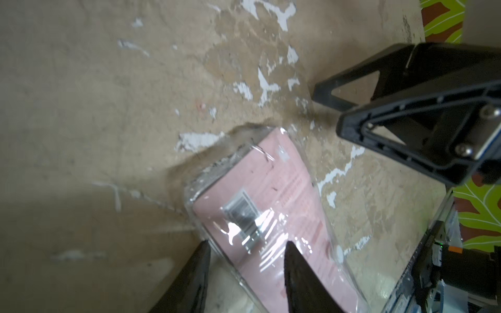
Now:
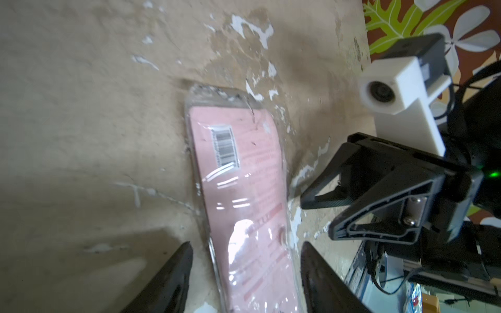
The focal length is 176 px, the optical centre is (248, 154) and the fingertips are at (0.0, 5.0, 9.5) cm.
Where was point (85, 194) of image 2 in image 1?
[55, 193]
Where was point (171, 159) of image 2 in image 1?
[161, 157]
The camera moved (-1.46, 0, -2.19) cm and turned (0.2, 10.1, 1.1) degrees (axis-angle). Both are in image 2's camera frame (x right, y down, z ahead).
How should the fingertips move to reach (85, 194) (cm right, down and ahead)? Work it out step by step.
Match in image 1: (55, 193)
Lens distortion: small
Corrected for the turn = (55, 193) rotated by (-0.2, -10.1, -1.1) degrees = (-30, 209)
Disparity in x = -30 - 85 = -115 px
Pixels from centre = -30 - 248 = -278 px
Depth = (focal length × move right - pixels from centre × move ahead) / disparity = (176 × (-1.46) - (-278) × (-2.19)) / (-115) = (-256.96 - 608.82) / (-115) = -865.78 / (-115) = 7.5 cm
Right of the camera = (x - centre x) × depth / focal length = (85 - 248) × 7.5 / 176 = -6.9 cm
Down from the camera = (y - centre y) × depth / focal length = (194 - 154) × 7.5 / 176 = 1.7 cm
From the fingertips = (right, down, depth) - fingertips = (-6.9, 1.7, 7.5) - (0.0, 5.0, 9.5) = (-6.9, -3.3, -2.0) cm
Would the fingertips close on that exact spot? no
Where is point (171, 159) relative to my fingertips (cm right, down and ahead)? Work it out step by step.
Match in image 1: (161, 157)
Lens distortion: small
Corrected for the turn = (161, 157) rotated by (-0.2, -10.1, -1.1) degrees = (118, 160)
Disparity in x = 118 - 171 = -53 px
Pixels from centre = 118 - 248 = -130 px
Depth = (focal length × move right - pixels from centre × move ahead) / disparity = (176 × (-1.46) - (-130) × (-2.19)) / (-53) = (-256.96 - 284.7) / (-53) = -541.66 / (-53) = 10.2 cm
Right of the camera = (x - centre x) × depth / focal length = (171 - 248) × 10.2 / 176 = -4.5 cm
Down from the camera = (y - centre y) × depth / focal length = (159 - 154) × 10.2 / 176 = 0.3 cm
From the fingertips = (right, down, depth) - fingertips = (-4.5, 0.3, 10.2) - (0.0, 5.0, 9.5) = (-4.5, -4.7, 0.7) cm
Would the fingertips close on that exact spot? no
